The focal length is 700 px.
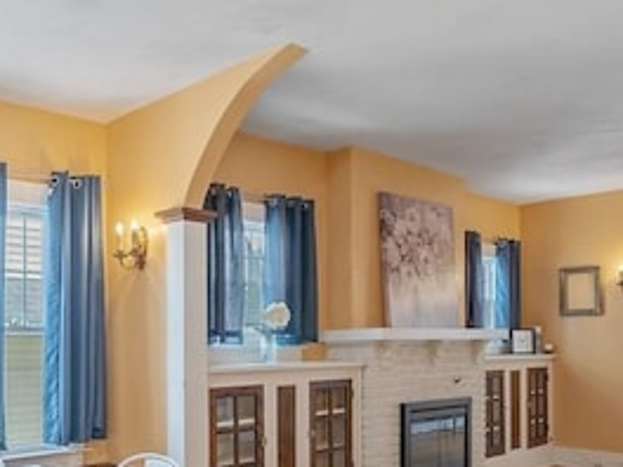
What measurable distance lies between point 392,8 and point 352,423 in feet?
9.58

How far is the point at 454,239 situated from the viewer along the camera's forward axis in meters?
6.59

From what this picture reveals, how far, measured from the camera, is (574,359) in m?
7.52

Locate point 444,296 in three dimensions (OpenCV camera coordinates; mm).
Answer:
(1089, 566, 6277)

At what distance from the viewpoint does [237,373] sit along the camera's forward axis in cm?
419

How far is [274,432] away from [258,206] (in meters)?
1.60

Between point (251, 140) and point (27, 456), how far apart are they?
8.61 feet

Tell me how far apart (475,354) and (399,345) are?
117cm

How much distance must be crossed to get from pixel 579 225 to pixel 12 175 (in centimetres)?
570

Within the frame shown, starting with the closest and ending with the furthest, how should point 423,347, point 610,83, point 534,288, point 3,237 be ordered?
point 3,237 < point 610,83 < point 423,347 < point 534,288

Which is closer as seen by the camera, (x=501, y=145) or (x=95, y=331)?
(x=95, y=331)

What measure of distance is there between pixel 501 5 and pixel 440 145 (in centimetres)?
227

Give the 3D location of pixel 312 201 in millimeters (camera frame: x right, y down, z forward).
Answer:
(-24, -215, 5354)

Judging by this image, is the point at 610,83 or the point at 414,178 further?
the point at 414,178

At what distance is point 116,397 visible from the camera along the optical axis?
408cm

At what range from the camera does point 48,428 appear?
3.76m

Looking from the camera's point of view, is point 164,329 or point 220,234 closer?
point 164,329

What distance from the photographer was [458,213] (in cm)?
686

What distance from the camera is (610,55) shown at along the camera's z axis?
13.2 feet

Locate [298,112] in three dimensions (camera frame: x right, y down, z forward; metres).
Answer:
(-0.12, -0.74, 4.62)

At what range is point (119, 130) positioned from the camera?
431 cm

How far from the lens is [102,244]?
4133mm

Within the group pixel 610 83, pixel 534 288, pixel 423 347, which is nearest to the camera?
pixel 610 83
